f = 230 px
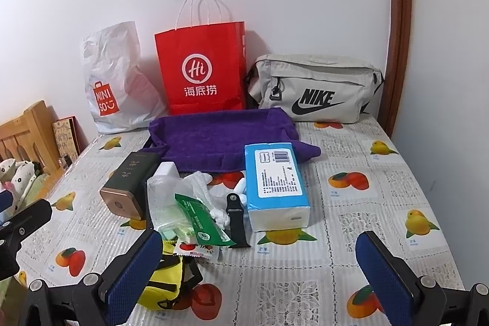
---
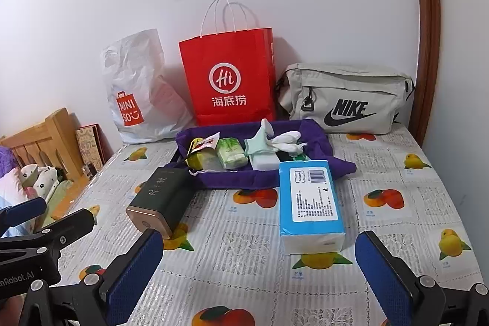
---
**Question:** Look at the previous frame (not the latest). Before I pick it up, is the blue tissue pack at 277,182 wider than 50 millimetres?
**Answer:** yep

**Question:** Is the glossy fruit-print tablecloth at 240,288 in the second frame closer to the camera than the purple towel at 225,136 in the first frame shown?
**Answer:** yep

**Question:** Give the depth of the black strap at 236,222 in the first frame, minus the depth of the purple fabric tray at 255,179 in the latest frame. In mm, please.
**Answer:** -91 millimetres

